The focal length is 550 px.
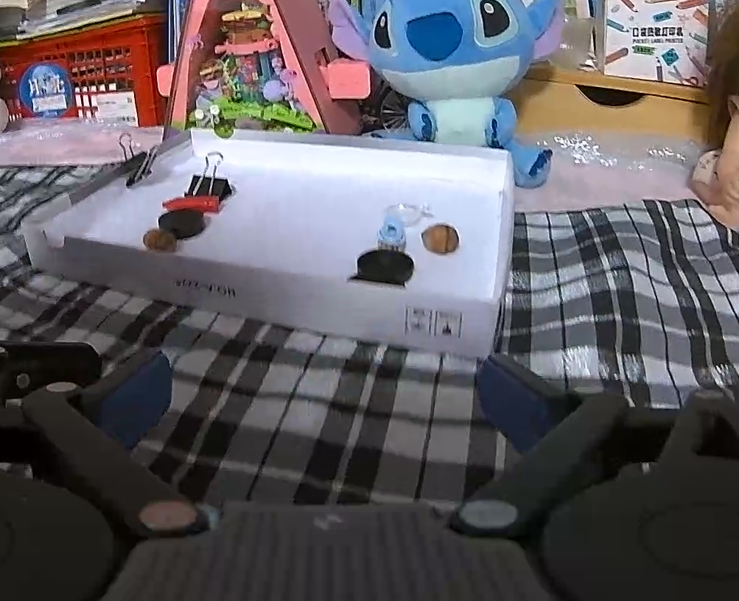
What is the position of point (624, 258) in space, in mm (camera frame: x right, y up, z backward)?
(155, 21, -309)

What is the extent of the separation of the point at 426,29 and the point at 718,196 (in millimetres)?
287

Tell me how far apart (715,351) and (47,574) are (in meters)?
0.310

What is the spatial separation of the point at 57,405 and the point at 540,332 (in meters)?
0.240

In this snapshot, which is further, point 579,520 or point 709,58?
point 709,58

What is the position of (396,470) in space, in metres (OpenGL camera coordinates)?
(0.011, -0.067, -0.208)

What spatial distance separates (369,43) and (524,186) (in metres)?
0.188

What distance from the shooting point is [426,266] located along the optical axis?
0.333 meters

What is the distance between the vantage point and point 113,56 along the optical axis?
1.807ft

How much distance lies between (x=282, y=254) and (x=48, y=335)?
0.153 metres

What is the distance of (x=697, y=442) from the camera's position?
0.074 m

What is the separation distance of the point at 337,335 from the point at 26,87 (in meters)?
0.629

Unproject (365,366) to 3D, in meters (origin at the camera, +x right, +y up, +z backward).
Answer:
(-0.002, -0.031, -0.257)

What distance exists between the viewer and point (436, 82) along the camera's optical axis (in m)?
0.424

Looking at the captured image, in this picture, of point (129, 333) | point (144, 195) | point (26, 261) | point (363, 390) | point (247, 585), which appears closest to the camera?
point (247, 585)

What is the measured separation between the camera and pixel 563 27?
1.591 feet

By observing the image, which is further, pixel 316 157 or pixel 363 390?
pixel 316 157

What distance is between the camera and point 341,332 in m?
0.272

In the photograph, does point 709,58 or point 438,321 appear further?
point 709,58

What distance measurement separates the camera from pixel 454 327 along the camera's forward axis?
25.5cm

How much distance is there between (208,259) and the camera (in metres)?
0.273

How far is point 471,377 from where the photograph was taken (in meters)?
0.250

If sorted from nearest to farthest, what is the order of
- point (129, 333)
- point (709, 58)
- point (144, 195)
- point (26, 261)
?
point (129, 333) < point (26, 261) < point (144, 195) < point (709, 58)
